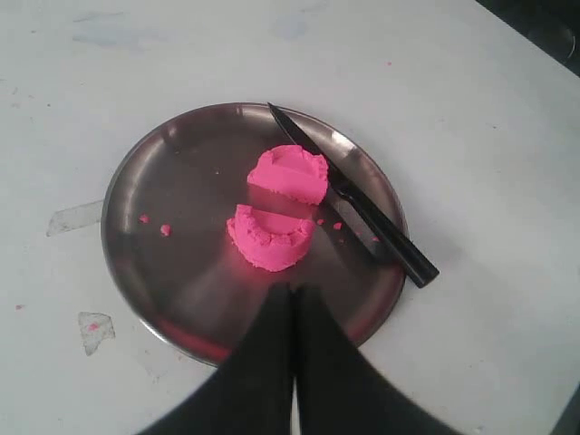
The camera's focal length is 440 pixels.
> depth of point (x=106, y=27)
0.490 metres.
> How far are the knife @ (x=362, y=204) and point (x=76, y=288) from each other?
0.241 metres.
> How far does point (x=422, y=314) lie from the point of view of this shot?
0.380 metres.
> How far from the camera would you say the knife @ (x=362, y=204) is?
0.400 metres.
